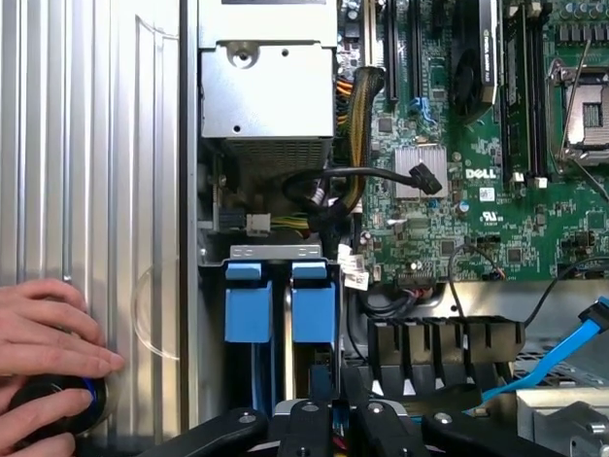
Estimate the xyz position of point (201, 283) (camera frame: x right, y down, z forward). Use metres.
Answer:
(-0.049, 0.026, 0.180)

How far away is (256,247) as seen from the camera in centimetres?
19.0

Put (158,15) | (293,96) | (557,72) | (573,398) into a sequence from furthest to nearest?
(158,15)
(557,72)
(573,398)
(293,96)

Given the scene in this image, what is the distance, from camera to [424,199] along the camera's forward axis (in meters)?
0.33

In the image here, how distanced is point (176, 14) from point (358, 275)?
0.30m

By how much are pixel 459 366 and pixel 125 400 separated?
289 millimetres

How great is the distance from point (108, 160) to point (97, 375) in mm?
190

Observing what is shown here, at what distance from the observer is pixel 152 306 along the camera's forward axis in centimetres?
34.9

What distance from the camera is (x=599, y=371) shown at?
0.27 meters

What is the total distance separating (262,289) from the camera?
0.19 metres

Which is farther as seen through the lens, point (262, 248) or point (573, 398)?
point (573, 398)

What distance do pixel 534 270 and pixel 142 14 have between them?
1.416 feet

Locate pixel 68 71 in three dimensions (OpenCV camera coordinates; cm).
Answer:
(-22.3, -14.8, 35.9)

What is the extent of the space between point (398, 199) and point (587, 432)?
200mm

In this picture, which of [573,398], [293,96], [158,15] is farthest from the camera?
[158,15]

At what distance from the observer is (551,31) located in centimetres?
34.1

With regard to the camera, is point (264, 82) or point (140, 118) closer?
point (264, 82)

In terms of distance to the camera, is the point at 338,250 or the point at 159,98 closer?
the point at 338,250

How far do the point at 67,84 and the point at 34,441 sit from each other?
12.02 inches

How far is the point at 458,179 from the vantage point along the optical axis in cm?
33.4

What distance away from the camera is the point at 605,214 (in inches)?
13.24

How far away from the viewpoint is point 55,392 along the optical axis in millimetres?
282

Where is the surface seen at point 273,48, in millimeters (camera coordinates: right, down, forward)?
(-15, -87, 185)
